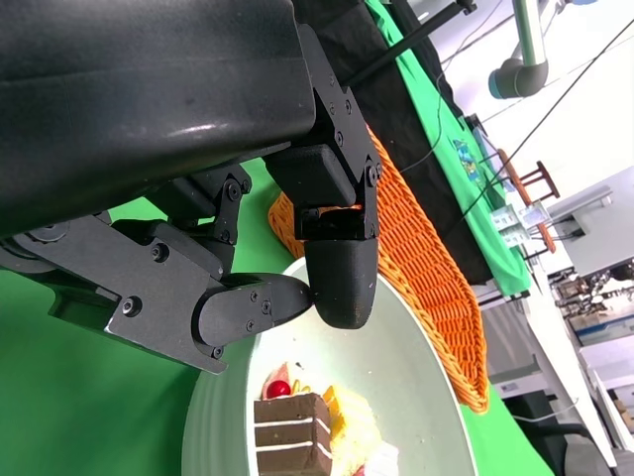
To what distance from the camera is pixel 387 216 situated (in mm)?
481

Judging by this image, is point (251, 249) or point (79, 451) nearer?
point (79, 451)

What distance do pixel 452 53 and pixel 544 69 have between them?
48.9cm

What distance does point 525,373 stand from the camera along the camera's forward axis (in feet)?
3.862

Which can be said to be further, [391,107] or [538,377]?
[538,377]

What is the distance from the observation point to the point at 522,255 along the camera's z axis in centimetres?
108.3

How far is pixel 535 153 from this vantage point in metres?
1.876

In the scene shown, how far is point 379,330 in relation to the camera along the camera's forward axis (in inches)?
12.07

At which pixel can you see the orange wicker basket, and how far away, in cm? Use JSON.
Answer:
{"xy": [425, 267], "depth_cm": 48.3}

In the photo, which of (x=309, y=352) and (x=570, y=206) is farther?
(x=570, y=206)

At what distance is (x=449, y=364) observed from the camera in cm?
31.7

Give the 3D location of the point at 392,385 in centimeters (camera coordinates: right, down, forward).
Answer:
(5.4, 11.6, 30.6)

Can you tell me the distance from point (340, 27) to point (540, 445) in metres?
1.728

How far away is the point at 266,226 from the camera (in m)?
0.372

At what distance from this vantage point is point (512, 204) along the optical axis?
948 mm

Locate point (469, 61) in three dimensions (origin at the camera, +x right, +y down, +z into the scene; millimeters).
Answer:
(617, -751, 1643)

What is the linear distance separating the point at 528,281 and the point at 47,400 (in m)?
1.071

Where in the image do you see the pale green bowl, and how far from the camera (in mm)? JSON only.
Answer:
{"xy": [396, 387], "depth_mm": 306}

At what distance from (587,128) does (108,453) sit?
2.171 meters
